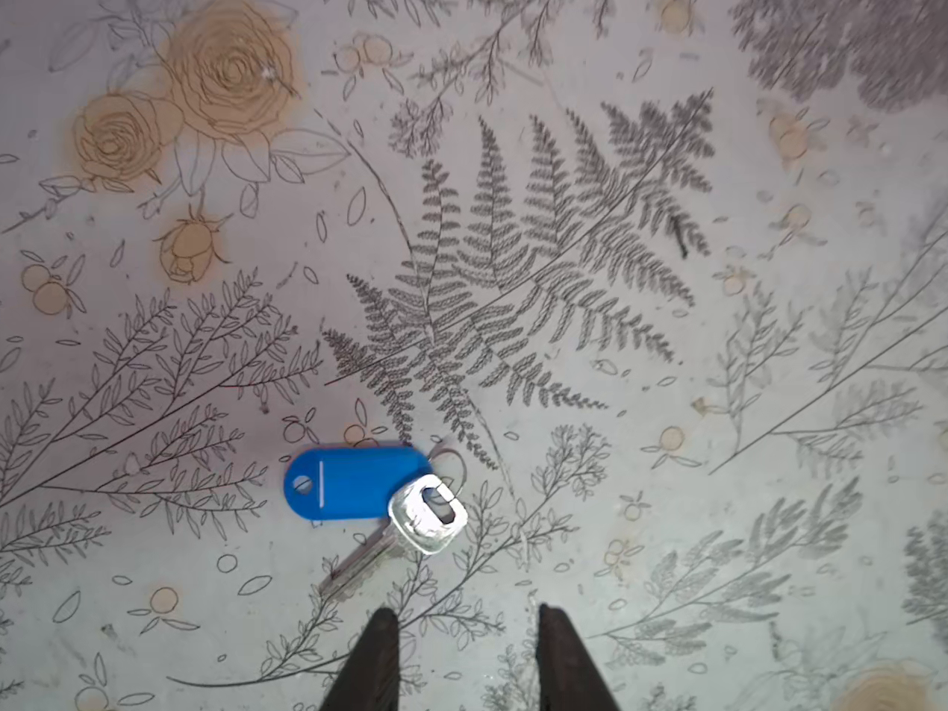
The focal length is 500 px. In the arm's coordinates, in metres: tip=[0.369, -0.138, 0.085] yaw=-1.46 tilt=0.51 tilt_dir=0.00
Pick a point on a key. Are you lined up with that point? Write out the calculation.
Key: pixel (428, 519)
Going straight down, the gripper lands at: (453, 521)
Error right in the image: about -0.008 m
Error up in the image: about 0.001 m
Image right, in the arm's axes = (cos(yaw), sin(yaw)) = (cos(-1.46), sin(-1.46)) = (0.111, -0.994)
Image up, in the arm's axes = (-sin(yaw), cos(yaw)) = (0.994, 0.111)
Move = error right * image right + error up * image up = -0.008 * (0.111, -0.994) + 0.001 * (0.994, 0.111) = (0.000, 0.008) m
Target = tip + move = (0.369, -0.138) + (0.000, 0.008) = (0.369, -0.130) m
Length of the move = sqrt(0.000^2 + 0.008^2) = 0.008 m
Lined up (within 0.02 m)? 0.008 < 0.02, so yes
